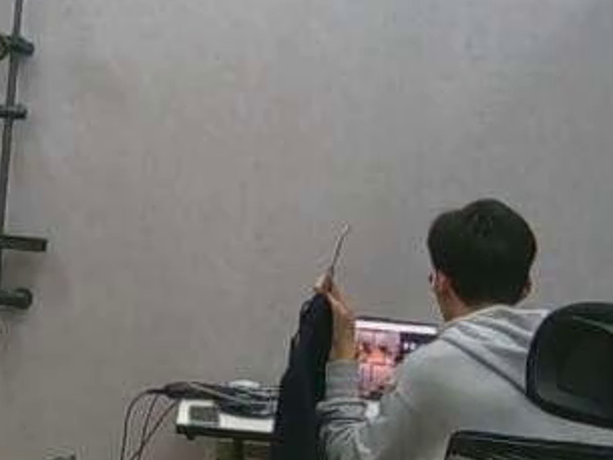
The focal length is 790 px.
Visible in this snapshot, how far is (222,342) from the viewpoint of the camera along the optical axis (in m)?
2.274

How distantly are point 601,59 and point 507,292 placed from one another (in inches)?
48.27

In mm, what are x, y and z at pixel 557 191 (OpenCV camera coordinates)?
(729, -107, 2393)

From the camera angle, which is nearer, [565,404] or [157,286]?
[565,404]

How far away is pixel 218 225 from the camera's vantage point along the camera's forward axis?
7.474ft

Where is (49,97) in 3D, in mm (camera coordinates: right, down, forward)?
(-738, -381, 2229)

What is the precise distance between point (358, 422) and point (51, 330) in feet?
3.844

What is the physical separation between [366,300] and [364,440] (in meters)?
0.972

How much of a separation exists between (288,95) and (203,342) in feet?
2.482

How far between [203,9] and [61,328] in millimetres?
1009

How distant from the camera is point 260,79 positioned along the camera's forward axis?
229.9 cm

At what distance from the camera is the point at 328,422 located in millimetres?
1412

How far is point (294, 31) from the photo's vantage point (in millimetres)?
2312

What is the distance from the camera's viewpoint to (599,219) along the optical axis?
240.6 centimetres

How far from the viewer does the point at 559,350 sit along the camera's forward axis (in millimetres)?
1065

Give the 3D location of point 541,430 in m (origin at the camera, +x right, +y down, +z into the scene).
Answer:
(0.368, 0.318, 1.255)

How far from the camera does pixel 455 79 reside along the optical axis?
2363mm

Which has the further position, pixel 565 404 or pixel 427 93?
pixel 427 93

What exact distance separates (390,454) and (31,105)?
1.490 meters

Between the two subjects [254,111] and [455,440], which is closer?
[455,440]

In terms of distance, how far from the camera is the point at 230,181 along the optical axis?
228.4cm
